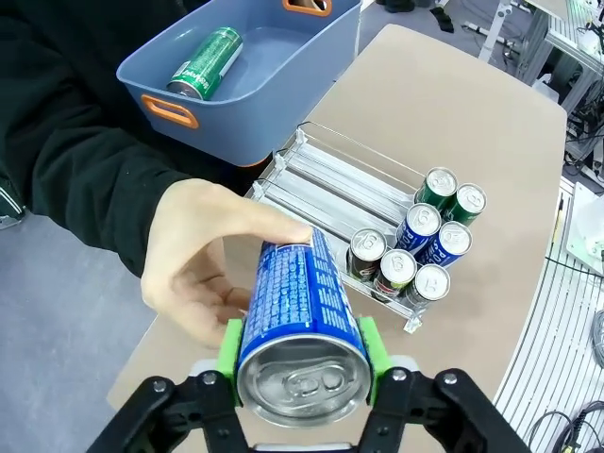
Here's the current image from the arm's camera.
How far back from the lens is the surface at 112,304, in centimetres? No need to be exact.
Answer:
about 146 centimetres
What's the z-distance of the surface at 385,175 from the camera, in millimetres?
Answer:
about 656 millimetres
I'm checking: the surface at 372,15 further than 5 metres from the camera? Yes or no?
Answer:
no
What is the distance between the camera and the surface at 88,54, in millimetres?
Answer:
about 350 millimetres
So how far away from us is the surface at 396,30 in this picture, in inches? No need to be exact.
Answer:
about 33 inches
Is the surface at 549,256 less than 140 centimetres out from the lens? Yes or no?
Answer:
yes
